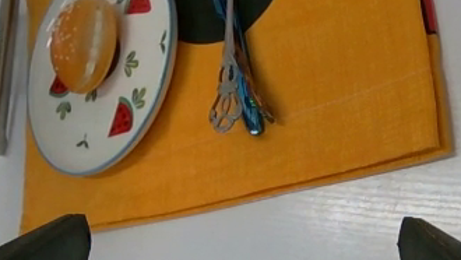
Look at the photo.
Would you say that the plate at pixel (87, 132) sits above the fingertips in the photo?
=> yes
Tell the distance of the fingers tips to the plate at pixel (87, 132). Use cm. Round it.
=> 37 cm
